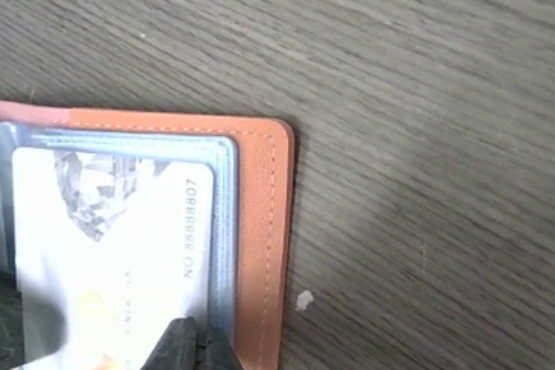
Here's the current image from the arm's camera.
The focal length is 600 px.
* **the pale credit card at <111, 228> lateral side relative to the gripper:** Left.
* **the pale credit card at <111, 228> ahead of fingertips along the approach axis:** 2.0 cm.
